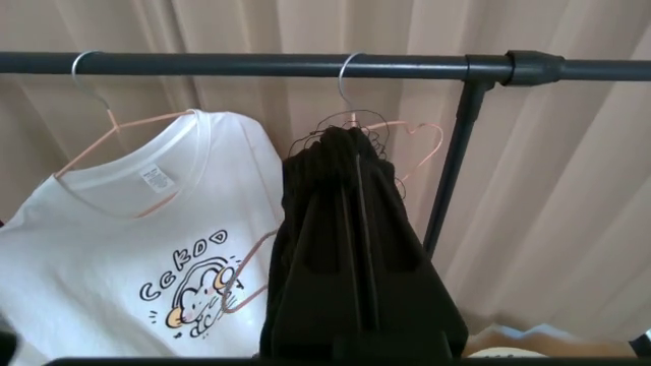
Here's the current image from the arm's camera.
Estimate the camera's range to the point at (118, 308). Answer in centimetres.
About 49.5 cm.
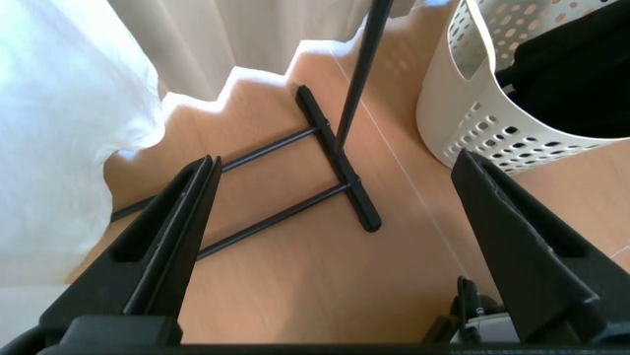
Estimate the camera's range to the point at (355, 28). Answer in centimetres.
About 84.5 cm.
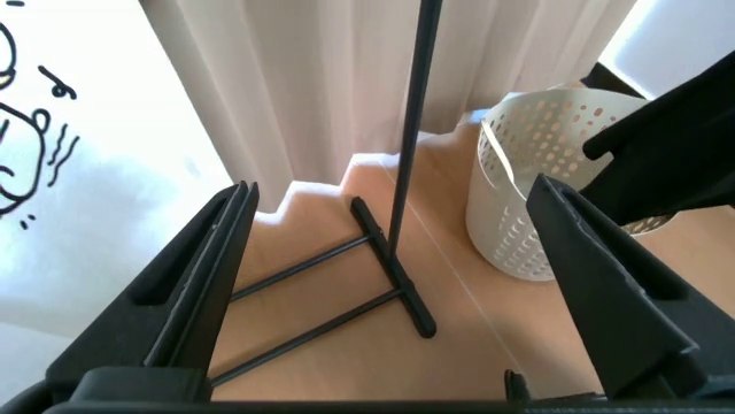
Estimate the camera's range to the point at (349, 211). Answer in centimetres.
About 103.9 cm.
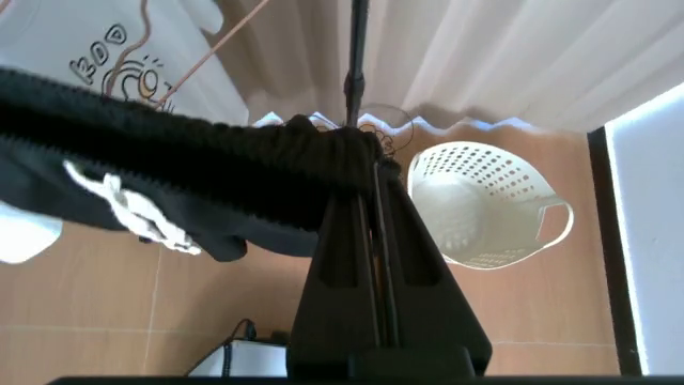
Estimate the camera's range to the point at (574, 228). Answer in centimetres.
About 128.8 cm.
